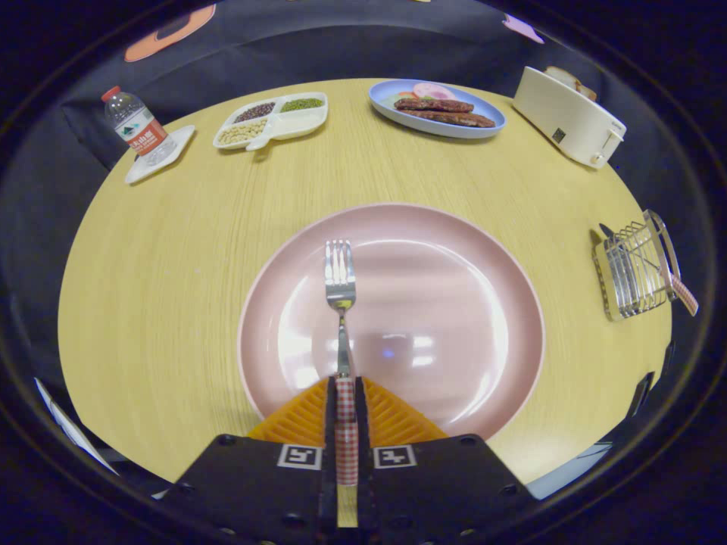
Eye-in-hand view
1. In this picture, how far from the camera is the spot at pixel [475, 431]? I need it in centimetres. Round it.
12 centimetres
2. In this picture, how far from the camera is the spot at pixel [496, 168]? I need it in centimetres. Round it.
24 centimetres
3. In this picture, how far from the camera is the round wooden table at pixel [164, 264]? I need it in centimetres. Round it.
18 centimetres
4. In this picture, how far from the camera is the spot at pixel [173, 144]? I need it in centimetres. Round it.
24 centimetres
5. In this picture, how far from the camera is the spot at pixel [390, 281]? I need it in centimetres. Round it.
17 centimetres
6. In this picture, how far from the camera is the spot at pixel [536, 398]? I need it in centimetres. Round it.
14 centimetres
